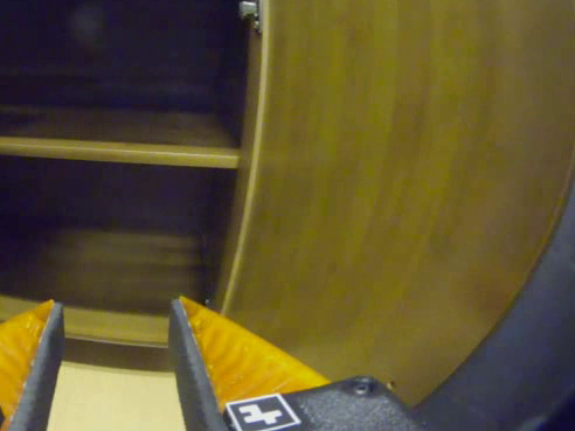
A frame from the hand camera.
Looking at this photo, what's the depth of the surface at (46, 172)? 52.9 cm from the camera.
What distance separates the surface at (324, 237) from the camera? 24.2 cm, roughly.
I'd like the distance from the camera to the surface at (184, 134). About 39.0 cm.
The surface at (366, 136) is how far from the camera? It's 19.7 cm away.
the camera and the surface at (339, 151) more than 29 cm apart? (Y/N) N
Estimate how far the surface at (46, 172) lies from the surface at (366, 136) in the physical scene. Around 55.7 cm, point to point.
